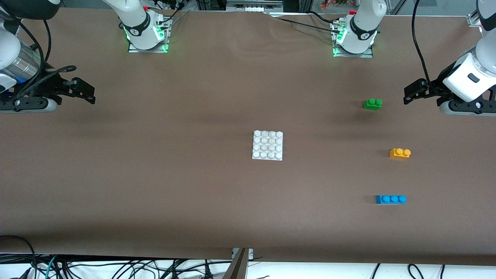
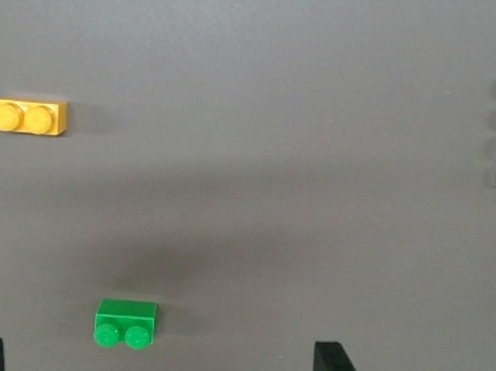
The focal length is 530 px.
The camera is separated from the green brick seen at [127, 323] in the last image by 55.8cm.
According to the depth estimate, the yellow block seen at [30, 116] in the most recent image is 48.5cm from the camera.
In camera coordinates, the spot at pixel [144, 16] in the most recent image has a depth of 51.6cm.
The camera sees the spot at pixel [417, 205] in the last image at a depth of 59.4cm.
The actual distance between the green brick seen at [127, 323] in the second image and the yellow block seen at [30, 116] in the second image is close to 23.9cm.
